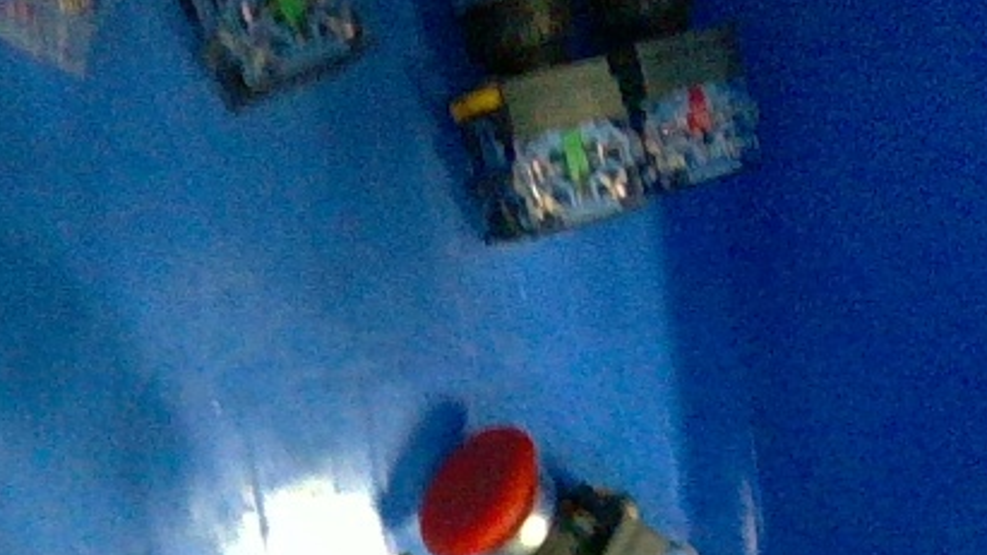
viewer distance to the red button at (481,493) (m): 0.23
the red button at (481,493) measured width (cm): 4
